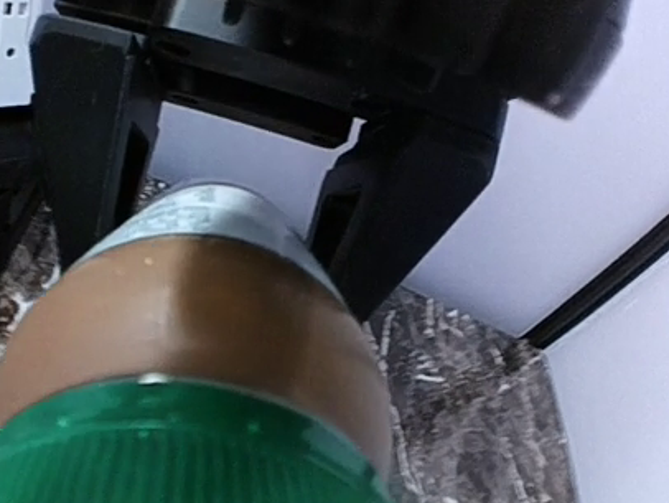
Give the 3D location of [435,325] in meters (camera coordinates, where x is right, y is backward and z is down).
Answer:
(0.128, -0.698, 0.092)

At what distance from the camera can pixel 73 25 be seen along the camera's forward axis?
0.286 feet

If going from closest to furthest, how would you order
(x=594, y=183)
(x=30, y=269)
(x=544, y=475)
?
(x=30, y=269), (x=544, y=475), (x=594, y=183)

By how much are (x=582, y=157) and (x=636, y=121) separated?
83 millimetres

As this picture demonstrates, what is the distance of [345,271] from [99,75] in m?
0.059

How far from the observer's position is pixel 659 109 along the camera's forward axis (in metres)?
0.595

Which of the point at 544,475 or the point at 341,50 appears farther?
the point at 544,475

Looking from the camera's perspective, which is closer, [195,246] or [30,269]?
[195,246]

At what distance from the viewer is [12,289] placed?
0.406 m

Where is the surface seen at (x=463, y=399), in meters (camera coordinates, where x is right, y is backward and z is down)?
(0.153, -0.633, 0.170)

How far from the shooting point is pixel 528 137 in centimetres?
62.2

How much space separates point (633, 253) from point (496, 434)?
33.9cm

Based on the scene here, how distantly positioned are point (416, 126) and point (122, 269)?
0.063 metres

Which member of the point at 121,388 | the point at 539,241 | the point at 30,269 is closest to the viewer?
the point at 121,388

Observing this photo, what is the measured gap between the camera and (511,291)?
0.794 meters

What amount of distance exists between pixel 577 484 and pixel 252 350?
0.781m

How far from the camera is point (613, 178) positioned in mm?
663

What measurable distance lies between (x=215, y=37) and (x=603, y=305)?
824 millimetres

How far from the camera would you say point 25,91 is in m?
0.325

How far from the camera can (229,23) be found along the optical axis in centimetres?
9.1

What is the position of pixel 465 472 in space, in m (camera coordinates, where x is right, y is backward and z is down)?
(0.143, -0.559, 0.231)

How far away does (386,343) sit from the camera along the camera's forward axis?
620 mm

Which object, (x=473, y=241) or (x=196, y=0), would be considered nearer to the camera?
(x=196, y=0)
